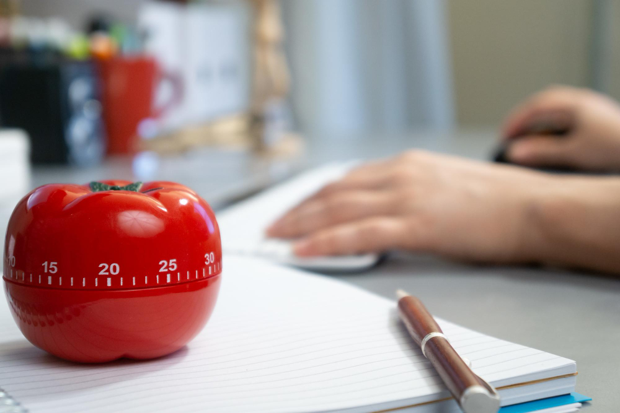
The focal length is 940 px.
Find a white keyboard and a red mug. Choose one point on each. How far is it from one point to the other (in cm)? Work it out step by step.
White keyboard: at (271, 208), depth ≈ 69.9 cm
Red mug: at (131, 98), depth ≈ 93.5 cm
Offset across the image ≈ 18.4 cm
Depth offset = 93.5 − 69.9 = 23.6 cm
Total distance = √(offset across the image² + depth offset²) = √(18.4² + 23.6²) = 29.9 cm
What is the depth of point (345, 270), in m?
0.59
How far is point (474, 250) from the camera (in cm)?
60.1
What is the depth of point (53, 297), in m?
0.42
